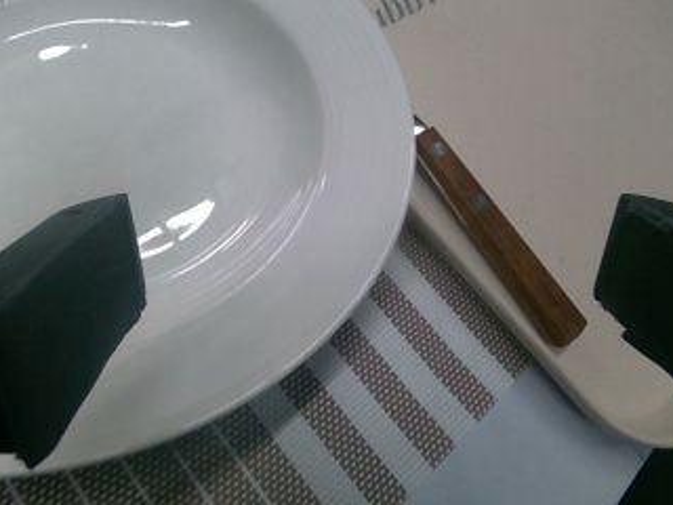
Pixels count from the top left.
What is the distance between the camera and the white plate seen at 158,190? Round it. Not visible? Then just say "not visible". 6 inches
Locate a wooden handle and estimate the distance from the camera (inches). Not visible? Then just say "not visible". 499,247, 7 inches
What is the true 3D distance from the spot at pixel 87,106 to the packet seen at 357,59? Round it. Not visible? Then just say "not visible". not visible
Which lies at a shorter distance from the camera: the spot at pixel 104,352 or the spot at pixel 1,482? the spot at pixel 104,352
